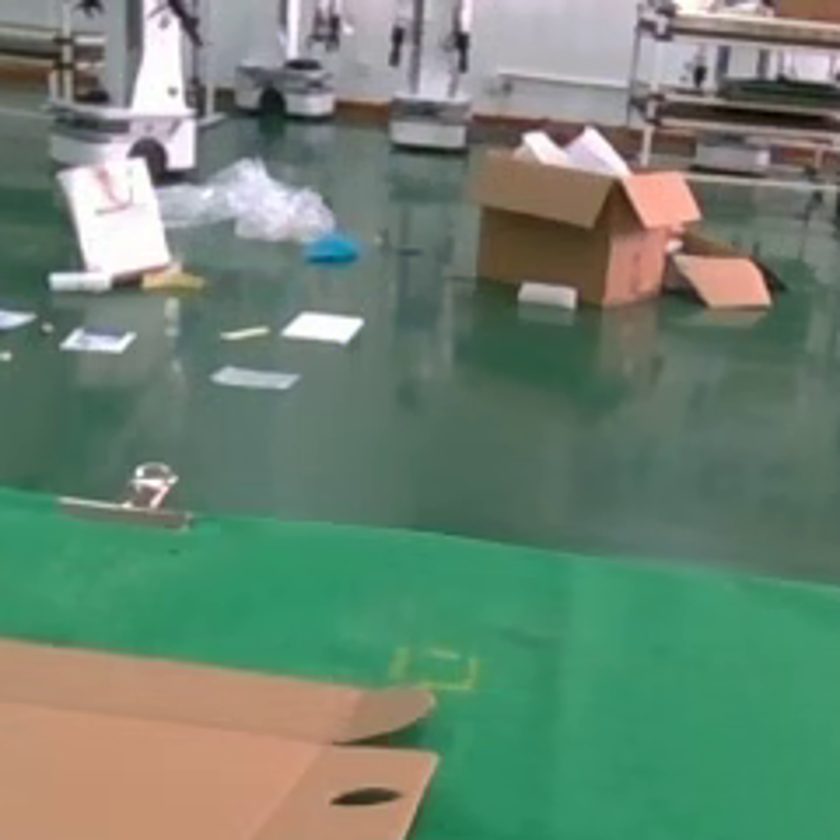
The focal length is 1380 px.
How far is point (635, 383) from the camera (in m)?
3.59
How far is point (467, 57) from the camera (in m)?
5.78
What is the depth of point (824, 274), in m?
4.77
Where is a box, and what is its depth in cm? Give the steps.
Pixel: (582, 229)
Edge pixels: (479, 220), (670, 243)
Size in pixels = sqrt((670 - 479)**2 + (243 - 220)**2) = 192 px
Real size ~ 59.5 cm
Distance from the camera = focal length * real size / size in pixels = 1380 * 59.5 / 192 = 427.7 cm
